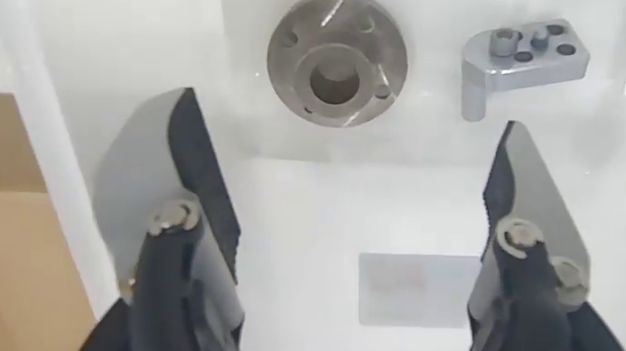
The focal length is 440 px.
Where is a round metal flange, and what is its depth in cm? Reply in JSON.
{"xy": [336, 55], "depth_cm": 16.3}
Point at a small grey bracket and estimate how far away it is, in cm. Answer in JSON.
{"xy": [540, 52], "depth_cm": 15.1}
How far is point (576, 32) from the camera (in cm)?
16.6
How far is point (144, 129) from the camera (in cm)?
10.9
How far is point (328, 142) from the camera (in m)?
0.194
